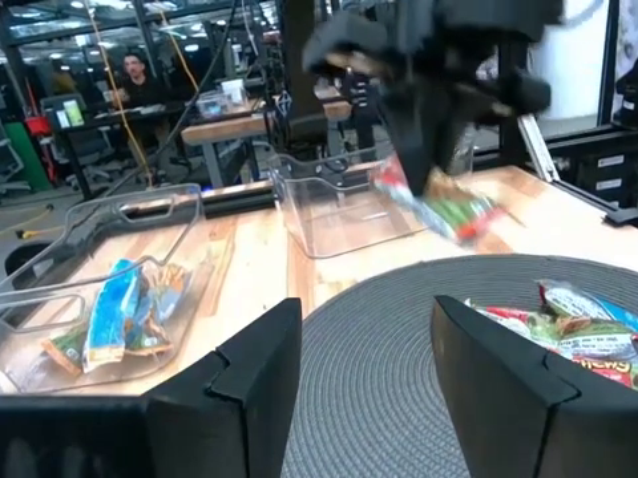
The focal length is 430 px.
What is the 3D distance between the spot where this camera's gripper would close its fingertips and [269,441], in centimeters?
4.4

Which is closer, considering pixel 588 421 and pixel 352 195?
pixel 588 421

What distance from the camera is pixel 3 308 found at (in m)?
0.385

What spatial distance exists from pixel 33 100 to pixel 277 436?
4.393 meters

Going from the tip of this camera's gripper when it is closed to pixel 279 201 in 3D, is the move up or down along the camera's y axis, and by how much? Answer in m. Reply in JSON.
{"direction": "up", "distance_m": 0.072}

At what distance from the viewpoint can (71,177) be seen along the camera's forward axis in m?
3.665

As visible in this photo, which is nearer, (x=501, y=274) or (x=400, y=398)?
(x=400, y=398)

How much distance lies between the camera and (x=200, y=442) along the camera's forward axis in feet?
0.145

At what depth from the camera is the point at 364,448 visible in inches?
10.46

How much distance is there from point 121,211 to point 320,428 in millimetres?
588

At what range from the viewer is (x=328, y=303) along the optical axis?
431 millimetres

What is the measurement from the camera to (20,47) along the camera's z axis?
353.5 centimetres

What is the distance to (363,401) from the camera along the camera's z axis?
11.91 inches

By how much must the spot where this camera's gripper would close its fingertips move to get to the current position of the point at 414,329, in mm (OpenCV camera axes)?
(69, 59, 261)

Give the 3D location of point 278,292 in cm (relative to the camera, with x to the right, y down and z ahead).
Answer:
(-4.4, 5.9, 47.0)

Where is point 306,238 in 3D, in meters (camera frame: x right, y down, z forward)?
(-0.015, -0.001, 0.514)

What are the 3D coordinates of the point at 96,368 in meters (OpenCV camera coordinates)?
(-0.190, 0.111, 0.369)

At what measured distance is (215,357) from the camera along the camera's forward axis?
7.3 centimetres

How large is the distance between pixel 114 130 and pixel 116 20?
0.859 meters

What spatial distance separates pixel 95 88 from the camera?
3587mm

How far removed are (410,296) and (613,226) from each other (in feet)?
0.916

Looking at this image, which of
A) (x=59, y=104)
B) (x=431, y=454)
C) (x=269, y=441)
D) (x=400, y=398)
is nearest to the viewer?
(x=269, y=441)

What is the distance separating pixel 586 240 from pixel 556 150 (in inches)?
12.11

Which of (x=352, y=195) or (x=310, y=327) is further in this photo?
(x=352, y=195)

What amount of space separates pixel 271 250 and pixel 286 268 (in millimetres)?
66

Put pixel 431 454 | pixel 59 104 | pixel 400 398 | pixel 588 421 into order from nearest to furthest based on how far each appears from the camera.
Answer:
1. pixel 588 421
2. pixel 431 454
3. pixel 400 398
4. pixel 59 104

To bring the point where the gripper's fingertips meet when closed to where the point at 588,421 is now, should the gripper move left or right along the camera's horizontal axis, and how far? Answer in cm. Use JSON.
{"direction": "right", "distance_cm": 1.9}
